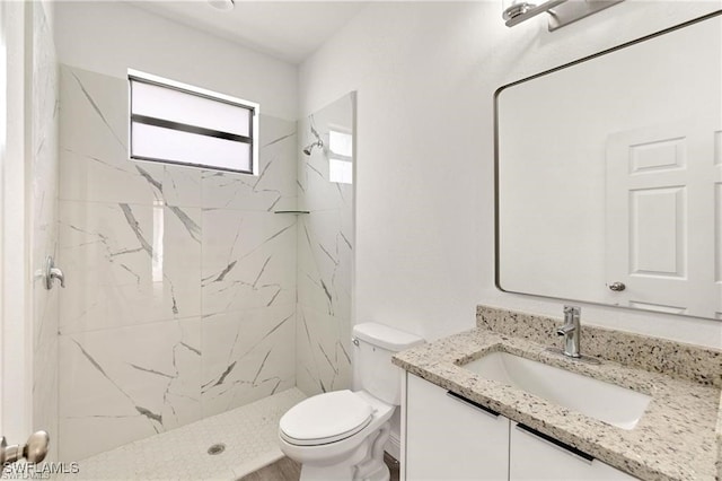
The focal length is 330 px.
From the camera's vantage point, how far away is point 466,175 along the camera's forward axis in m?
1.47

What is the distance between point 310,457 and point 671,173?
1599mm

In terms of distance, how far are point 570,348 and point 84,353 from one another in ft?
7.86

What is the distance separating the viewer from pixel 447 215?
1.55m

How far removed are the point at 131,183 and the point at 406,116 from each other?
1665 mm

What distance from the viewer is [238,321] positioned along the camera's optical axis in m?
2.39

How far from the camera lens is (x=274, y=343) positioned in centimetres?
257

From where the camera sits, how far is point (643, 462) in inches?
23.2

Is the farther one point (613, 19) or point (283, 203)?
point (283, 203)

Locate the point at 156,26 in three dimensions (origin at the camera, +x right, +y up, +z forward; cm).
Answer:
(-128, 133, 205)

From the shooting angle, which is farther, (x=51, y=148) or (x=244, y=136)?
(x=244, y=136)

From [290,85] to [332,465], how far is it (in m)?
2.56

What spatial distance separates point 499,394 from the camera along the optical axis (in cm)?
85

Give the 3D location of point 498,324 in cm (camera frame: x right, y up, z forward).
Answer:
(56, -34, 134)

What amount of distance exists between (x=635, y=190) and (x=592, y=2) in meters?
0.64

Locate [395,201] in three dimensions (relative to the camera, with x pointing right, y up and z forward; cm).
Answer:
(19, 22, 182)

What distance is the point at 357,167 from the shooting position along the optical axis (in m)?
2.08

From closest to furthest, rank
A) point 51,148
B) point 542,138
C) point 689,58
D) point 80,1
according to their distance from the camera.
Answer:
point 689,58
point 542,138
point 51,148
point 80,1

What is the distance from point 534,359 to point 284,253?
1.92 metres

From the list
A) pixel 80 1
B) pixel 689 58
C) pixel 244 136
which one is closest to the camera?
pixel 689 58

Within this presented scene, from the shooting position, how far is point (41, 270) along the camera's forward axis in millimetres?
1269

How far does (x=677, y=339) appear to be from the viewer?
0.95 metres
